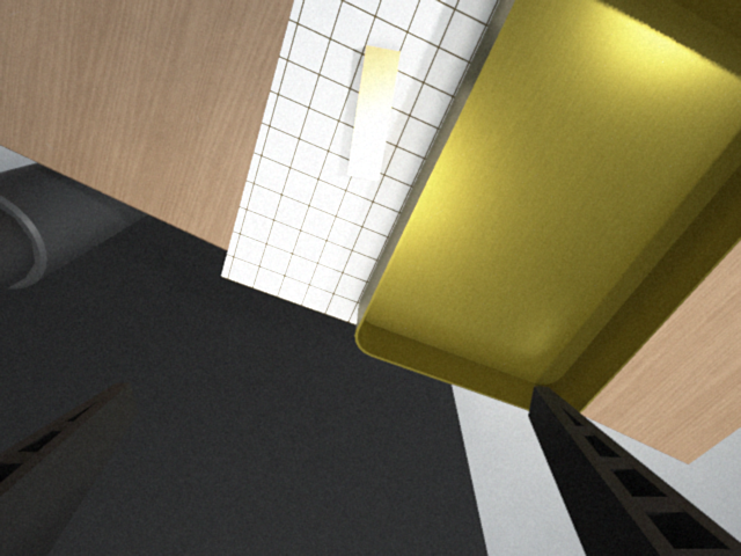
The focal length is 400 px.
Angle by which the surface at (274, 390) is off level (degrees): 90°
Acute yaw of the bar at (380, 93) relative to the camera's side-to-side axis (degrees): 80°
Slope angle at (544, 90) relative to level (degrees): 0°
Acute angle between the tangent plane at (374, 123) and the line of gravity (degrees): 90°
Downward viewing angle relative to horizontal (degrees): 62°
